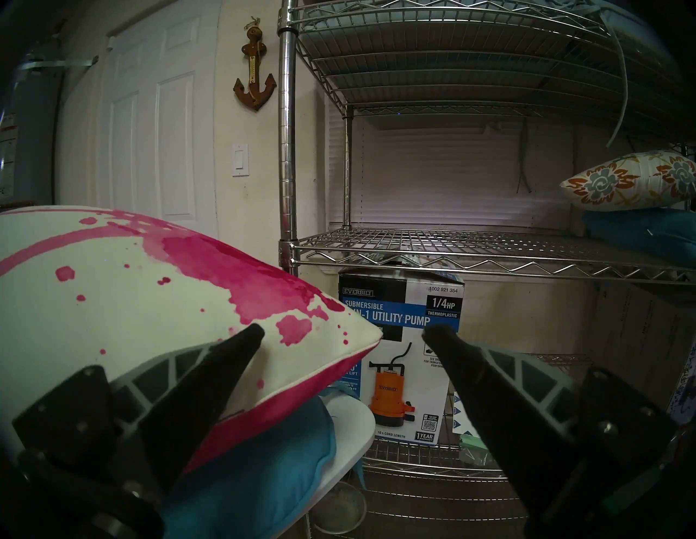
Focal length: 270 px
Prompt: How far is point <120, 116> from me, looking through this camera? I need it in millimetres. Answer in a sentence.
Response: The z-distance from the camera to point <120, 116> is 1047 mm.

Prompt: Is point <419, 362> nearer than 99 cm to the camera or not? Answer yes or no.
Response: yes

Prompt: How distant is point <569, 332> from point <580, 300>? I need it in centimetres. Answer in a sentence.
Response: From point <580, 300> to point <569, 332> it is 11.8 cm.

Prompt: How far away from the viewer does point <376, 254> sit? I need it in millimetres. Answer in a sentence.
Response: In camera coordinates, point <376, 254> has a depth of 375 mm.

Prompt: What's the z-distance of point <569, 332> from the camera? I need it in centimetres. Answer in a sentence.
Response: Point <569, 332> lies at roughly 80.2 cm from the camera.

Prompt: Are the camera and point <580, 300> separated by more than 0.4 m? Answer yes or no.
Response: yes

